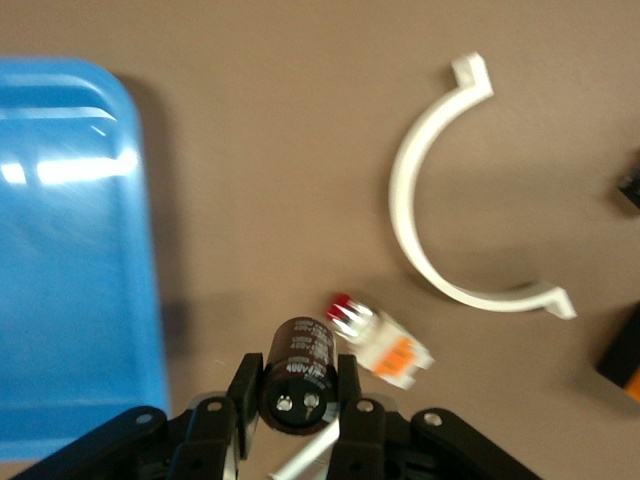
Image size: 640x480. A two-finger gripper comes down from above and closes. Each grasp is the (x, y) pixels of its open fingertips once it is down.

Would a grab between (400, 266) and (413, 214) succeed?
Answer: No

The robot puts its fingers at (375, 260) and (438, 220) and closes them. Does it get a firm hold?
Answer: Yes

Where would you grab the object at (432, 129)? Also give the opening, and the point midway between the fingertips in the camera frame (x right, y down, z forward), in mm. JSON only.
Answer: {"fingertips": [[385, 249], [426, 230]], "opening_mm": 33, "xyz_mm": [60, -3, 282]}

